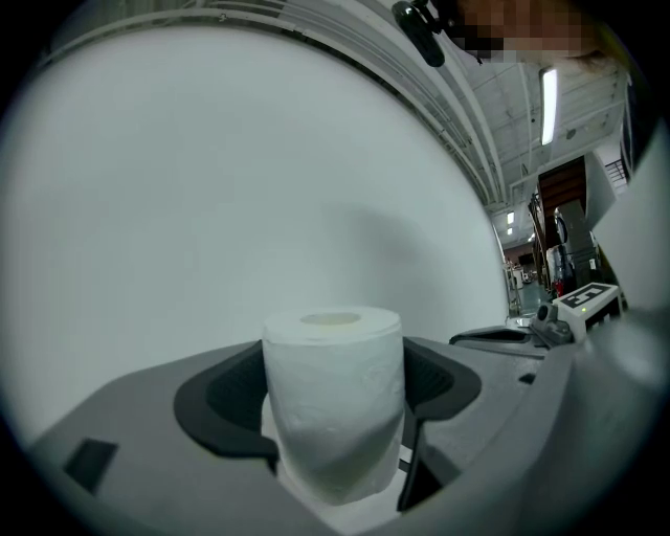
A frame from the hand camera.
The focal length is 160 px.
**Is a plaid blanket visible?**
No

